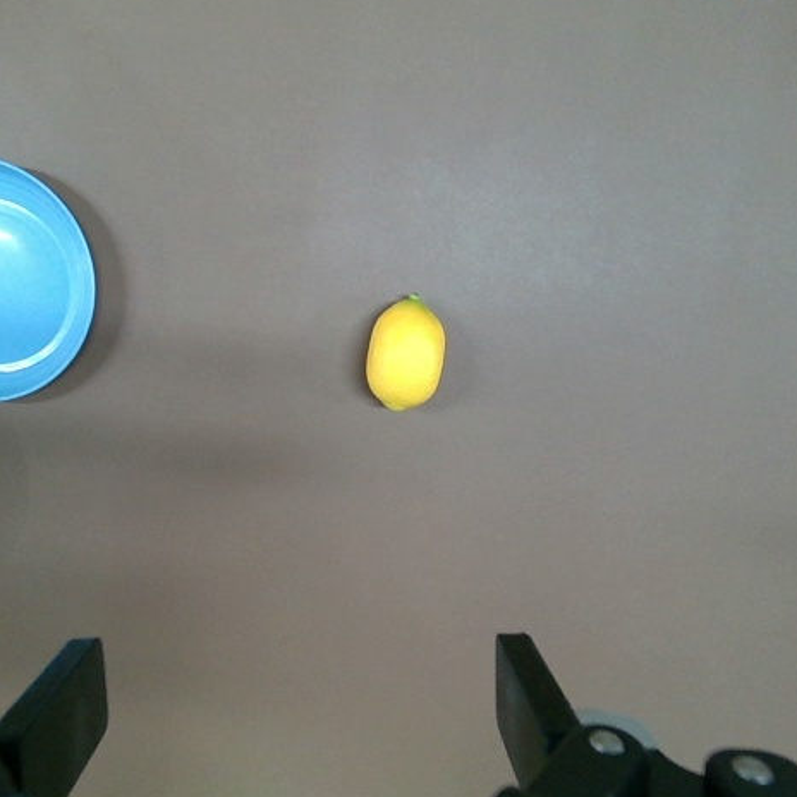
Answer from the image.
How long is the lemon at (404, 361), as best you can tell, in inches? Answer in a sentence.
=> Physically, the lemon at (404, 361) is about 3.7 inches in length.
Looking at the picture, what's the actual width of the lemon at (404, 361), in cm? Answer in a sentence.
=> The physical width of the lemon at (404, 361) comes out to 5.7 centimeters.
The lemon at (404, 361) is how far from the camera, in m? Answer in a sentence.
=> The camera is separated from the lemon at (404, 361) by 0.515 meters.
